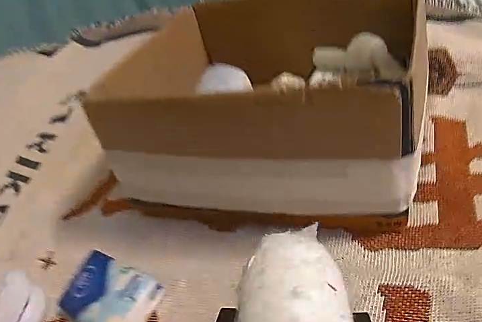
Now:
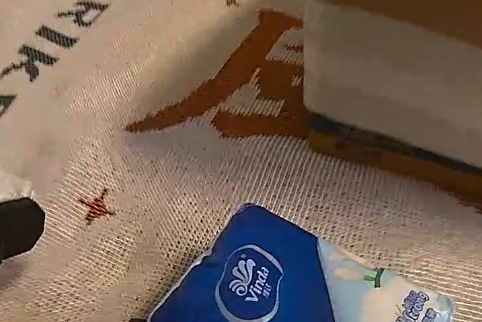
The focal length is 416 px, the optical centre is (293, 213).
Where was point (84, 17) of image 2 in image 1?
[43, 146]
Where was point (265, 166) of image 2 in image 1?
[119, 227]
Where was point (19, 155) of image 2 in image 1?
[12, 241]
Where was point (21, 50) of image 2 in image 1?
[8, 175]
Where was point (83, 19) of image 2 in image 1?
[43, 147]
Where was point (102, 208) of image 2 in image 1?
[50, 261]
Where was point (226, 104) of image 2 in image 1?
[107, 195]
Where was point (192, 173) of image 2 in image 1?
[88, 237]
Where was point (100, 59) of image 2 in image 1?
[50, 176]
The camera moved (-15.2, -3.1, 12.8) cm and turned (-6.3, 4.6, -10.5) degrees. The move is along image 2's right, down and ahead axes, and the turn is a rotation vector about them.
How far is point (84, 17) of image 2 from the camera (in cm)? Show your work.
In image 1: (43, 146)
Lens distortion: too large to triangulate
Depth ≈ 27.1 cm
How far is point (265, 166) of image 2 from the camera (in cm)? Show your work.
In image 1: (119, 227)
Lens distortion: too large to triangulate
Depth ≈ 17.8 cm
